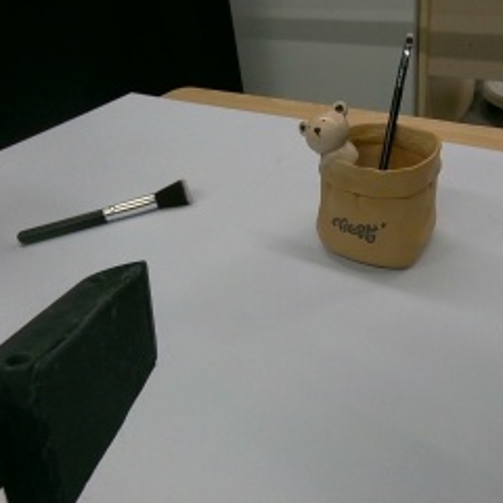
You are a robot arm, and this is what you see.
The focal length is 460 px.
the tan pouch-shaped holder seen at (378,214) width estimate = 3 inches
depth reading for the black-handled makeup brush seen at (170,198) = 16 inches
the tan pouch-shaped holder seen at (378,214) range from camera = 11 inches
